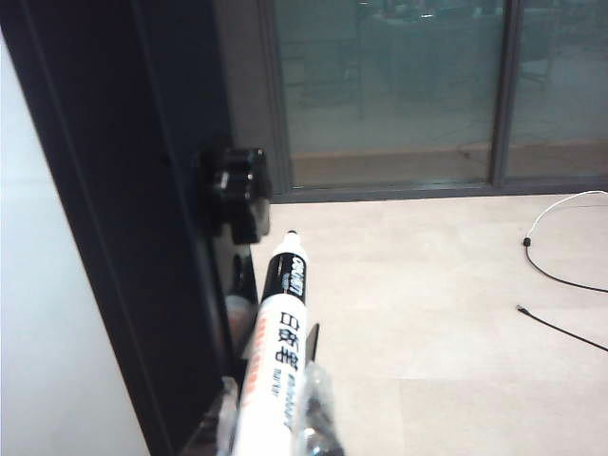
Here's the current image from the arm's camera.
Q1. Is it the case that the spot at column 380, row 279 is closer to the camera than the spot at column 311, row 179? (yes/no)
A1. Yes.

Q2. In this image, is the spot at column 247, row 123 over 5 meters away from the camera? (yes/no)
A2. No.

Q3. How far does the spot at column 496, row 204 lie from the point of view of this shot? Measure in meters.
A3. 2.2 meters.

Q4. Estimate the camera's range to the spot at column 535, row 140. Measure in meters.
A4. 2.2 meters.

